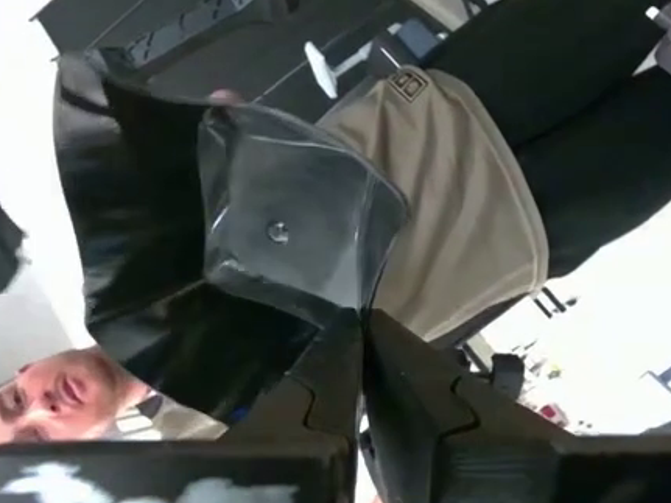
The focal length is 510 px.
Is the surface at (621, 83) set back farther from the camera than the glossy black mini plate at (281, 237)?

Yes.

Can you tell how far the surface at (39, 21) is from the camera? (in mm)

Around 3157 millimetres.

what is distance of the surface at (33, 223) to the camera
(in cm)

Around 362.9 centimetres.

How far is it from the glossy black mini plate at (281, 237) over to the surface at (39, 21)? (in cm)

Around 385.5 centimetres.

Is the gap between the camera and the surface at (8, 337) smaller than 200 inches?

Yes.

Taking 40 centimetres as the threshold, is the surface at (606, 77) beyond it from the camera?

Yes.

